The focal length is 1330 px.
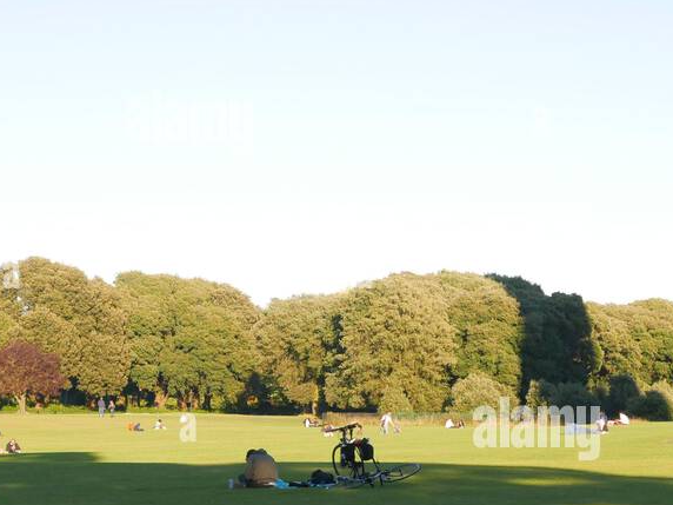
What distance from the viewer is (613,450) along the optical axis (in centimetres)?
4761

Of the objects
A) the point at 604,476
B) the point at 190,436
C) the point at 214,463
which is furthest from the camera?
the point at 190,436

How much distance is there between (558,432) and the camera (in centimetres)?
6581

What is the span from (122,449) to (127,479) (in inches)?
877

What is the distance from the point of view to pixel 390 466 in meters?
36.2

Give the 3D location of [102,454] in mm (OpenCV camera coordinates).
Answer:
(-8869, 7699, 50280)

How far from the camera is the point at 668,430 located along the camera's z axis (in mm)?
69354

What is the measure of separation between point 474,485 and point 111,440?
39686 millimetres

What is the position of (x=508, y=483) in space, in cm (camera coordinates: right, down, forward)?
(383, 518, 3091)

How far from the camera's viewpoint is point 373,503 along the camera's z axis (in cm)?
2609

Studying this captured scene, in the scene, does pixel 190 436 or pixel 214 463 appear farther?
pixel 190 436

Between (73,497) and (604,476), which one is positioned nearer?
(73,497)

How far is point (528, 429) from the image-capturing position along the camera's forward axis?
233 ft

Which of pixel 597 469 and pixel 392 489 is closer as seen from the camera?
pixel 392 489

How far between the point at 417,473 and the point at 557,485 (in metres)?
5.68

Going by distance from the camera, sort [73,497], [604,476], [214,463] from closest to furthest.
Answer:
[73,497] → [604,476] → [214,463]

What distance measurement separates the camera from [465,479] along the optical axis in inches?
1278

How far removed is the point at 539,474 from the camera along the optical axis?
33.8 m

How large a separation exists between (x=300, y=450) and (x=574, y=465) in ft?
61.7

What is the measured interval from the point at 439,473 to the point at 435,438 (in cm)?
3000

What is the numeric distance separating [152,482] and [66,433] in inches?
1811

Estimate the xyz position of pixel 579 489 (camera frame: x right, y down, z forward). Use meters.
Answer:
(5.04, 4.94, 28.92)

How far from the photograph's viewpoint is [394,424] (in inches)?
3147
